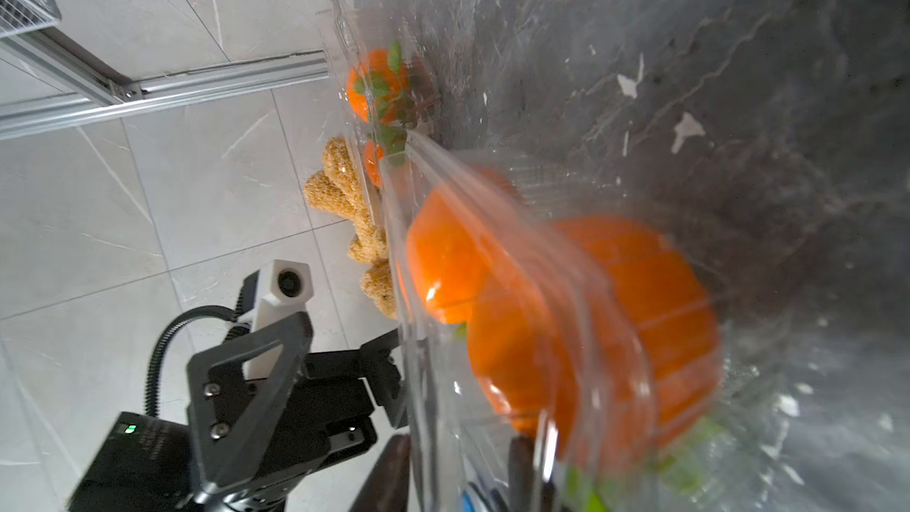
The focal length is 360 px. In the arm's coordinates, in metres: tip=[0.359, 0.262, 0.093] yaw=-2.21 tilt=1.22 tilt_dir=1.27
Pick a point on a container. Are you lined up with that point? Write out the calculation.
Container: pixel (505, 445)
Where the gripper would land if it went straight down: (699, 350)
Gap right in the picture ~ 0.004 m
Gap up in the picture ~ 0.008 m, after correcting for the viewing angle (in raw pixels, the point is below the landing spot)
Picture right, in the arm's axes = (cos(yaw), sin(yaw)) = (cos(-2.21), sin(-2.21)) = (-0.597, -0.803)
Picture up, in the arm's axes = (-sin(yaw), cos(yaw)) = (0.803, -0.597)
Move = gap right * picture right + gap up * picture up = 0.004 * (-0.597, -0.803) + 0.008 * (0.803, -0.597) = (0.004, -0.008) m
Target = tip + move = (0.359, 0.262) + (0.004, -0.008) = (0.363, 0.254) m
Distance to move = sqrt(0.004**2 + (-0.008)**2) = 0.009 m
Lined up (within 0.02 m)? 0.009 < 0.02, so yes
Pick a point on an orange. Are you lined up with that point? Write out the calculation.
Orange: pixel (383, 79)
Where the gripper would land if it went straight down: (699, 350)
Gap right in the picture ~ -0.283 m
Gap up in the picture ~ -0.018 m, after correcting for the viewing angle (in raw pixels, the point is above the landing spot)
Picture right, in the arm's axes = (cos(yaw), sin(yaw)) = (cos(-2.21), sin(-2.21)) = (-0.597, -0.803)
Picture up, in the arm's axes = (-sin(yaw), cos(yaw)) = (0.803, -0.597)
Move = gap right * picture right + gap up * picture up = -0.283 * (-0.597, -0.803) + (-0.018) * (0.803, -0.597) = (0.154, 0.238) m
Target = tip + move = (0.359, 0.262) + (0.154, 0.238) = (0.513, 0.500) m
Distance to move = sqrt(0.154**2 + 0.238**2) = 0.283 m
Lined up (within 0.02 m)? 0.283 >= 0.02, so no
